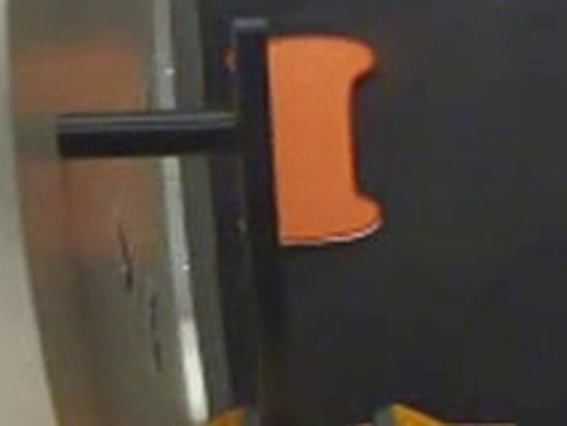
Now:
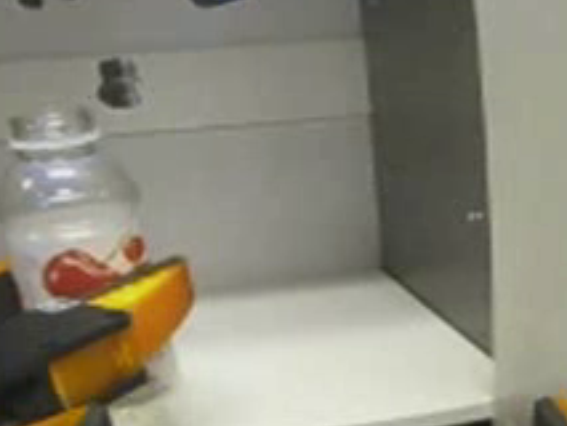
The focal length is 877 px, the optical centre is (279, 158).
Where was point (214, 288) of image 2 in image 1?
hidden
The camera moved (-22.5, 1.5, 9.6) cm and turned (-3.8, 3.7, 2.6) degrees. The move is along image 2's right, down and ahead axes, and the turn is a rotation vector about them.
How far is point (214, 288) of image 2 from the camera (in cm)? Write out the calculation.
Same point in image 1: hidden, so can't triangulate
Depth by eye ≈ 78.5 cm
